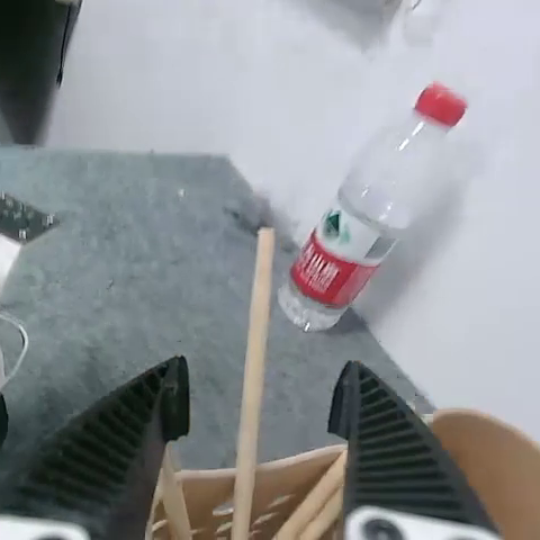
the bottle @ (386, 190) width - 56 millimeters
object length the bottle @ (386, 190) - 213 millimeters
